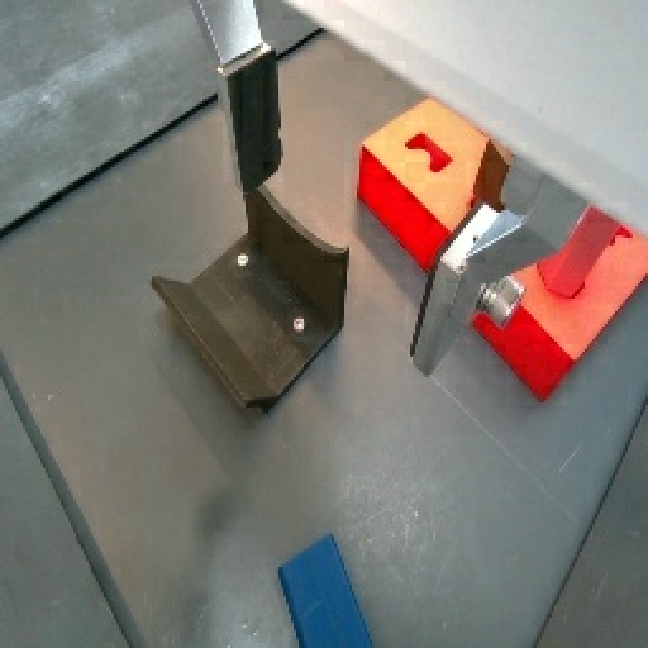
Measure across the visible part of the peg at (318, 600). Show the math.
Actual span ≈ 3.9 cm
Opposite edges: (290, 610), (353, 589)
Span in the image = √((353 - 290)² + (610 - 589)²) = 66 px
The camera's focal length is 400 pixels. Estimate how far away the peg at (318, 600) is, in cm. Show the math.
Distance from the camera = focal length · actual span / span in the image = 400 · 3.9 / 66 = 23.6 cm
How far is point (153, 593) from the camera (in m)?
0.254
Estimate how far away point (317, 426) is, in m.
0.305
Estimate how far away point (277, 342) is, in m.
0.329
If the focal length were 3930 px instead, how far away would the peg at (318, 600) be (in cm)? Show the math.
Distance from the camera = focal length · actual span / span in the image = 3930 · 3.9 / 66 = 232.2 cm
